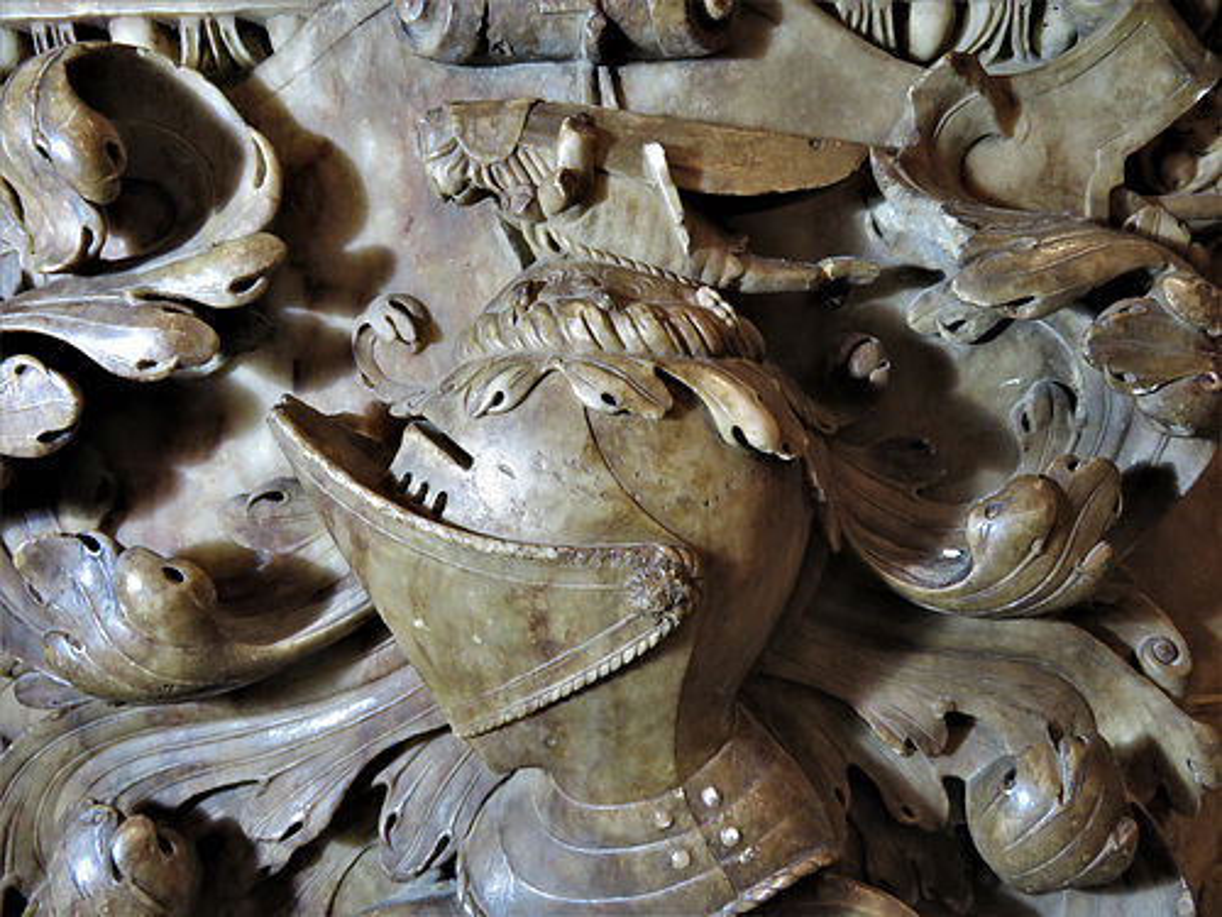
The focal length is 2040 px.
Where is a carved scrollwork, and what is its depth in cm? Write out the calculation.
Pixel: (184, 607)
Opposite edges: (40, 624), (355, 585)
Size in pixels = sqrt((355 - 40)^2 + (624 - 585)^2) = 317 px
Physical size: about 17.9 cm
Depth = focal length * physical size / size in pixels = 2040 * 17.9 / 317 = 115.2 cm
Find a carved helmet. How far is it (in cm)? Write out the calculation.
Pixel: (582, 524)
Opposite edges: (558, 783), (612, 270)
Size in pixels = sqrt((612 - 558)^2 + (783 - 270)^2) = 516 px
Physical size: about 27.3 cm
Depth = focal length * physical size / size in pixels = 2040 * 27.3 / 516 = 107.9 cm
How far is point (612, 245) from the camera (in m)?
1.13
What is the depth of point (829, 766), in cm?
118.2
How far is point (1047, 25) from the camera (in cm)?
117.9
